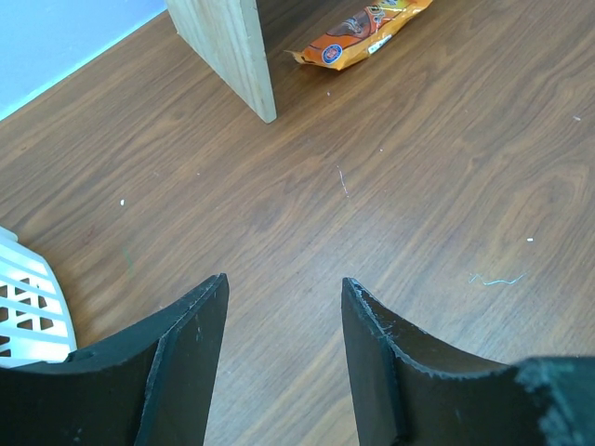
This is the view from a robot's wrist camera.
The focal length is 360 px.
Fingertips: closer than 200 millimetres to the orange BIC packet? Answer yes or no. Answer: No
